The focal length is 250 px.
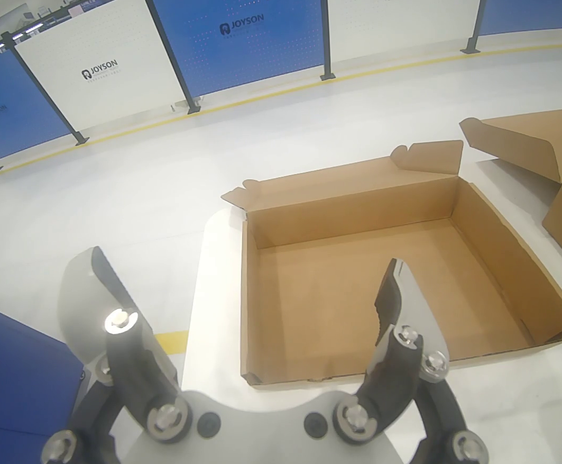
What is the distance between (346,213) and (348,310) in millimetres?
147

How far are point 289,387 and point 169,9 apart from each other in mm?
3078

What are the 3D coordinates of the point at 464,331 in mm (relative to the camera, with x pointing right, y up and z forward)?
(211, -114, 287)

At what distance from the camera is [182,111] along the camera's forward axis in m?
2.95

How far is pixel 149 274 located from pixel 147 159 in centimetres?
141.3

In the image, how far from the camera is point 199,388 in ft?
0.92

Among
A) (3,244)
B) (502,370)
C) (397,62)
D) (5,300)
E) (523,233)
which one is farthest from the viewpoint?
(397,62)

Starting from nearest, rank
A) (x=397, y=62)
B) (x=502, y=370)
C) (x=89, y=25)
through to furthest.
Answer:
(x=502, y=370), (x=89, y=25), (x=397, y=62)

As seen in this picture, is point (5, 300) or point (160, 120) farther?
point (160, 120)

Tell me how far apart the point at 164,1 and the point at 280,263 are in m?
2.92

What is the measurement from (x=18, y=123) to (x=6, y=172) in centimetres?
69.2

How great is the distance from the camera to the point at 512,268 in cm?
29.2

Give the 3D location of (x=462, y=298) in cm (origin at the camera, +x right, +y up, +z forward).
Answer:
(22.5, -8.2, 31.4)

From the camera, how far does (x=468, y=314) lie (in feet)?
0.98

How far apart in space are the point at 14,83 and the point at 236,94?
8.029 ft

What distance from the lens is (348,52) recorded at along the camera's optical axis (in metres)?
2.65

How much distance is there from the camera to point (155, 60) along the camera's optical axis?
8.305ft

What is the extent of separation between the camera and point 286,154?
196.9 centimetres

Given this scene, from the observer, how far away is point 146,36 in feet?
7.78

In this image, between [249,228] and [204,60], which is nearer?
[249,228]

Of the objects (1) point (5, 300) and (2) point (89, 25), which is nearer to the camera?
(1) point (5, 300)

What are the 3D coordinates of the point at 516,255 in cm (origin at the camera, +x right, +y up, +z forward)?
(26.5, -2.6, 28.4)

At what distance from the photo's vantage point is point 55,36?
2.22 meters
